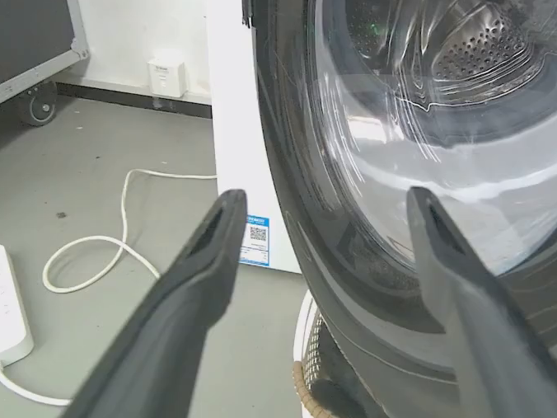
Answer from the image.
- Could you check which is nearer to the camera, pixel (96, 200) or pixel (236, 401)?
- Pixel (236, 401).
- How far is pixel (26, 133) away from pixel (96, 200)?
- Approximately 40.5 cm.
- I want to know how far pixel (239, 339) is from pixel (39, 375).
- Approximately 27.0 cm.
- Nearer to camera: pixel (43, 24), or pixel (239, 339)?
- Pixel (239, 339).
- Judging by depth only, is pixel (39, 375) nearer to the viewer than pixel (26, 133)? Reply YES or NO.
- YES.
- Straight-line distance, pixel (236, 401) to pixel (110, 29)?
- Approximately 101.9 cm.
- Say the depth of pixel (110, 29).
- Approximately 113.4 cm.
